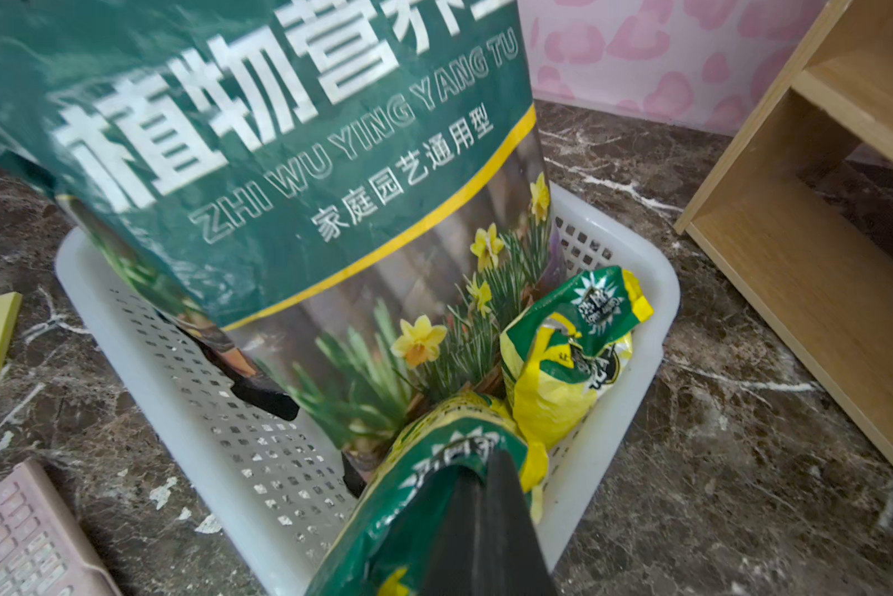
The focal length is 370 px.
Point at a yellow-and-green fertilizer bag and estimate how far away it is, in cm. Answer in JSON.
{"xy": [566, 344], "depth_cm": 18.1}
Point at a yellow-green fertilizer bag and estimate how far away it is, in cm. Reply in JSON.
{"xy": [258, 96], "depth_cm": 13.2}
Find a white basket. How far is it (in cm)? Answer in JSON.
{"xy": [262, 467], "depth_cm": 21.2}
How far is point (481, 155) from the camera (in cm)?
17.1
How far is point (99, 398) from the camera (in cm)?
30.0
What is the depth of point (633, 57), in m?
0.48
